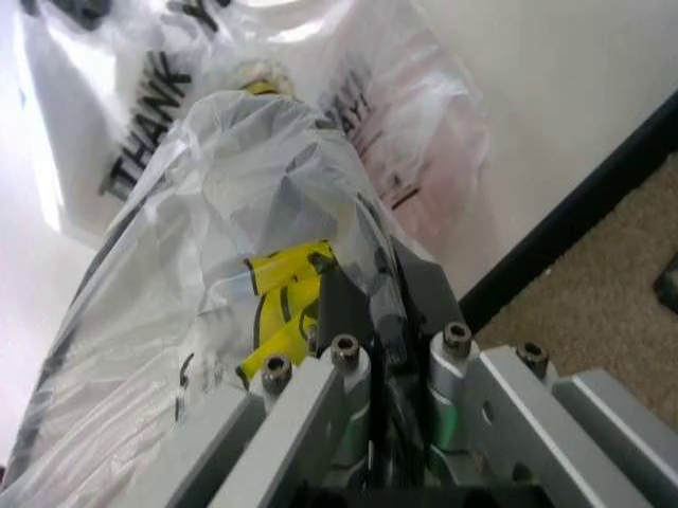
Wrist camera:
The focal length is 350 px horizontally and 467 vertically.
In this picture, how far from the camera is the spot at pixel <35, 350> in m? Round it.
0.53

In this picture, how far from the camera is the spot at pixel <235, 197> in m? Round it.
0.15

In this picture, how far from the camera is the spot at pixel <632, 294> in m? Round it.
0.36

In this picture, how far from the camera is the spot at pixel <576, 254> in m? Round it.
0.42

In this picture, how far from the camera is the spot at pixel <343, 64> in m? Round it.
0.28

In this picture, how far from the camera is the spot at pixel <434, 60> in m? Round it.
0.26

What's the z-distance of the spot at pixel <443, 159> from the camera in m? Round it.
0.29

